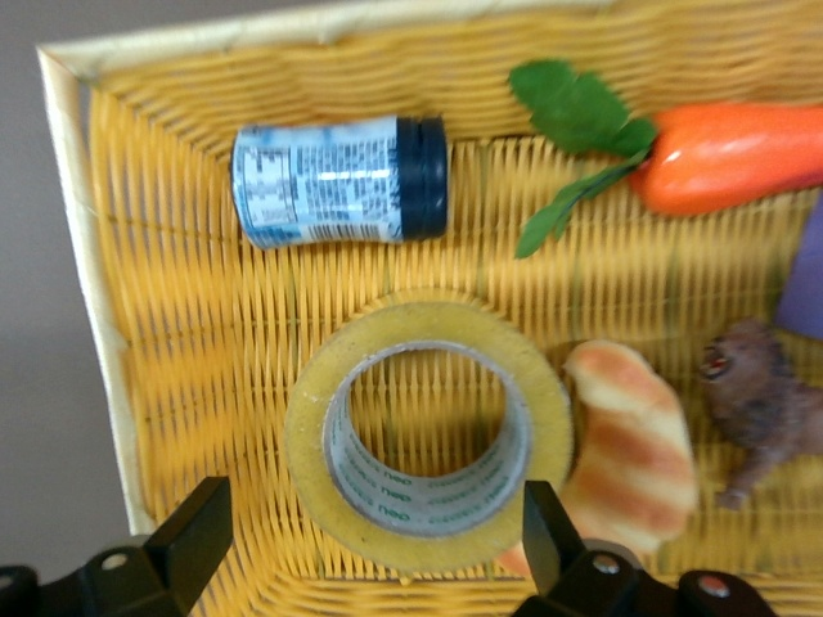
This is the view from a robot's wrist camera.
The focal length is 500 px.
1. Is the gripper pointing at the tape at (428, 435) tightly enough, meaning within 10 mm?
no
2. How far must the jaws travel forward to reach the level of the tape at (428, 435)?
85 mm
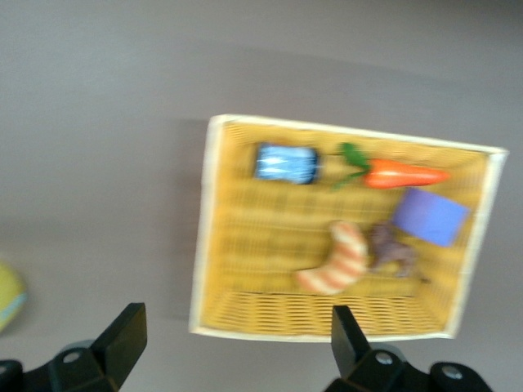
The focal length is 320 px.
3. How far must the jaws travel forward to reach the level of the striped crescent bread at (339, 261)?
286 mm
